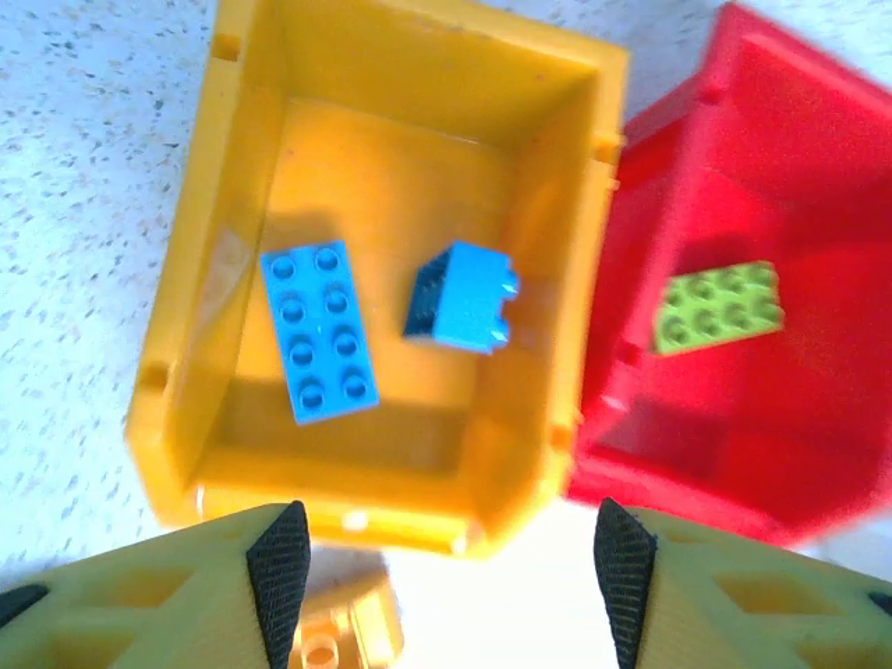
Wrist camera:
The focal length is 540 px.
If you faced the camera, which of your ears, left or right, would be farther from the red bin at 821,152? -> right
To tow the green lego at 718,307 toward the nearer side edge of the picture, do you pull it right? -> yes
